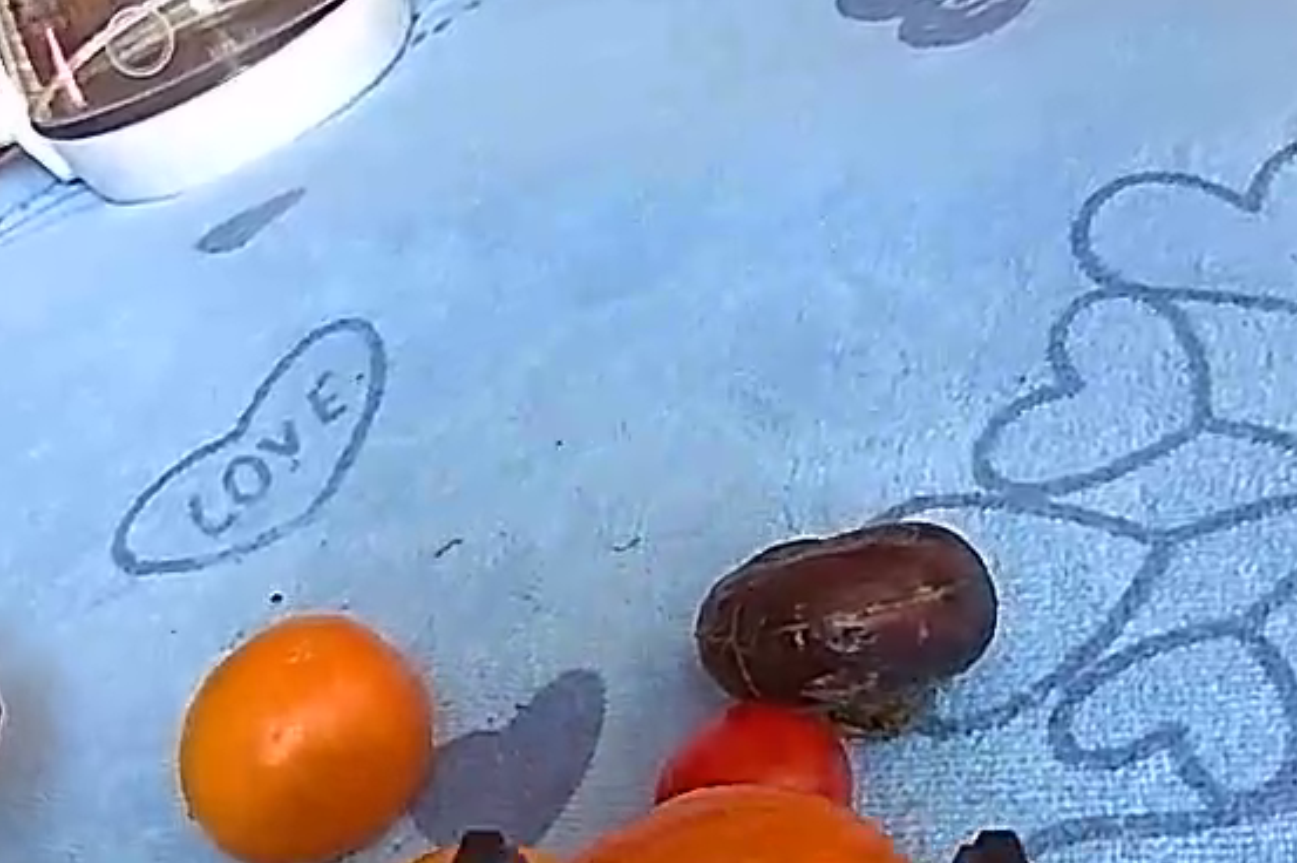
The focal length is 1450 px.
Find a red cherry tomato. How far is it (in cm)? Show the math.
Position in the image: (763, 739)
Edges: (676, 753), (845, 753)
Size in pixels = 845 - 676 = 169 px
True size: about 2.3 cm
Distance = focal length * true size / size in pixels = 1450 * 2.3 / 169 = 19.7 cm
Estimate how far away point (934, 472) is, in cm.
24.8
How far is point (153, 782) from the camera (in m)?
0.245
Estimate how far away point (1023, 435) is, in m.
0.248
